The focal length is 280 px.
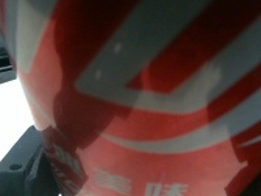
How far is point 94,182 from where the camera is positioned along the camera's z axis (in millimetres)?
60

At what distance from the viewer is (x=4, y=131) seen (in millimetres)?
336

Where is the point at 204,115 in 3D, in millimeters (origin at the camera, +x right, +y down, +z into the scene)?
(11, 3, 43)

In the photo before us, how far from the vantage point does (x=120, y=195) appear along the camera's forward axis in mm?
60

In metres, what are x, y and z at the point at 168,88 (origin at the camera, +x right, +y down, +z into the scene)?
(0.005, -0.001, 0.040)

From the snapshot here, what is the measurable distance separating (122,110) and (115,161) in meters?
0.014

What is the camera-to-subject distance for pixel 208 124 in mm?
45

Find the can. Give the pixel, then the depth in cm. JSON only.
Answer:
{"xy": [176, 106], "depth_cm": 4.2}

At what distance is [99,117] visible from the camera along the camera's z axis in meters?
0.046

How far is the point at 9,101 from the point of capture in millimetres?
386

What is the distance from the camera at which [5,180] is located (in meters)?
0.066

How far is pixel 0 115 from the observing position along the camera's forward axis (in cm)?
35.7
